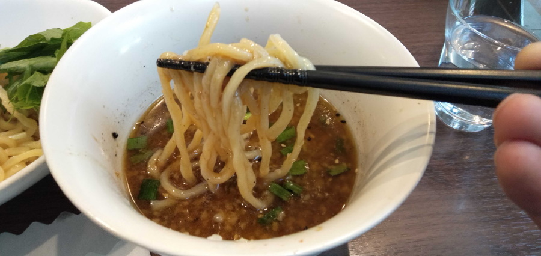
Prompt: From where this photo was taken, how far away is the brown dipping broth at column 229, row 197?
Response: 186 millimeters.

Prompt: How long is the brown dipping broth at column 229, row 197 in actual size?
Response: 100 millimeters.

